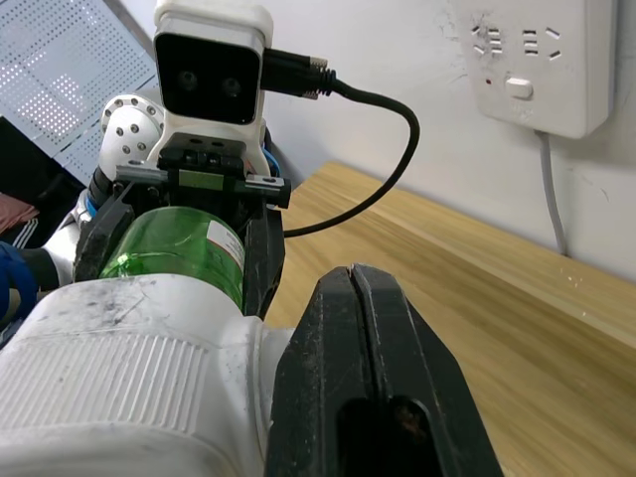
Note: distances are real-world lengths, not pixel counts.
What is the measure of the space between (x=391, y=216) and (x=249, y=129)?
36.7 centimetres

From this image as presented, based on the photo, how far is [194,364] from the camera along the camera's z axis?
7.2 centimetres

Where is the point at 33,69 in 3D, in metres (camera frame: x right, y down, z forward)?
(-0.868, -0.511, 1.140)

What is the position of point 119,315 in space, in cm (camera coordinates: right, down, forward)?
(-4.0, 1.6, 7.6)

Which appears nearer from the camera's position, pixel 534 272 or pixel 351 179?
pixel 534 272

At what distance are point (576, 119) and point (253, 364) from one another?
9.52 inches

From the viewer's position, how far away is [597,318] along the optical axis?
31.2 centimetres

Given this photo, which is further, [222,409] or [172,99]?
[172,99]

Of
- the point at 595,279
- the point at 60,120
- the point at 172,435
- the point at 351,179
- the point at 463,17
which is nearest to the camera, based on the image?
the point at 172,435

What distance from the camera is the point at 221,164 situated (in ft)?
0.552

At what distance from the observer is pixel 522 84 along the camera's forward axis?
0.794ft

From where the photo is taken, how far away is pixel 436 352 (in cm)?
6.8

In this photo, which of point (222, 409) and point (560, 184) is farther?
point (560, 184)

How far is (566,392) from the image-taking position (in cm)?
29.0

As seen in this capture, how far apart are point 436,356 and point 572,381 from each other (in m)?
0.299

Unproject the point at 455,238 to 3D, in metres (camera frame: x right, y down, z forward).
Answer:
(0.155, 0.000, 0.441)

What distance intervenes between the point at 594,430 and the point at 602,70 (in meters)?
0.239

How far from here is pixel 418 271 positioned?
43.7 cm

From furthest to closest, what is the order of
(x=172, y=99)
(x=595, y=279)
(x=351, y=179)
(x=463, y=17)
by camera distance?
1. (x=351, y=179)
2. (x=595, y=279)
3. (x=463, y=17)
4. (x=172, y=99)

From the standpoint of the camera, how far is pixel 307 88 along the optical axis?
0.174m

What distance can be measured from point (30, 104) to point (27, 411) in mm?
1482

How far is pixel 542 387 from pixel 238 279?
281 mm

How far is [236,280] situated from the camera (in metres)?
0.132
